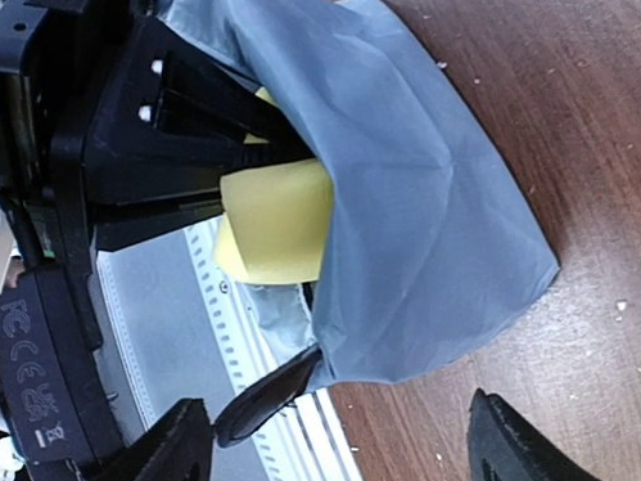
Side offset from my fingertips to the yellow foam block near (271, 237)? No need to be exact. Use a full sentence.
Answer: The lateral shift required before the jaws line up with the yellow foam block near (271, 237) is 18 mm left.
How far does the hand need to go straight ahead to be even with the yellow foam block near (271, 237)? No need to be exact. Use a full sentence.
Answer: The fingertips would draw even with the yellow foam block near (271, 237) after a forward move of 40 mm.
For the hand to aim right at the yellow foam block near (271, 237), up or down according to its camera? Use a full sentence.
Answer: In the camera picture, the vertical way to aim at the yellow foam block near (271, 237) is up.
